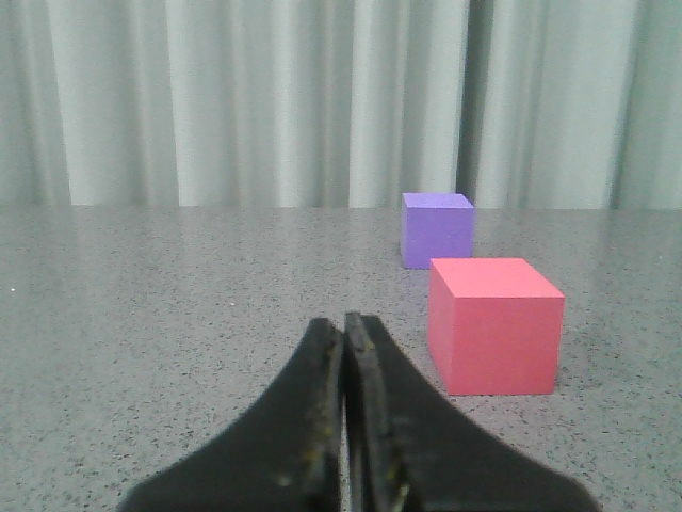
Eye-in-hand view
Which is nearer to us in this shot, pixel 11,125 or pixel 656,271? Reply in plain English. In the depth comparison of pixel 11,125 and pixel 656,271, the closer one is pixel 656,271.
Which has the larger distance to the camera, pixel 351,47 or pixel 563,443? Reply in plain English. Of pixel 351,47 and pixel 563,443, the one with the larger depth is pixel 351,47.
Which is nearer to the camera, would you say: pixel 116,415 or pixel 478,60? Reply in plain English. Measured from the camera, the closer of pixel 116,415 and pixel 478,60 is pixel 116,415.
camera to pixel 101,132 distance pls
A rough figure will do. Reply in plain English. The camera is separated from pixel 101,132 by 27 in.
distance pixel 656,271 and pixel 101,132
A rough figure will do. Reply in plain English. The actual distance between pixel 656,271 and pixel 101,132 is close to 26 in.
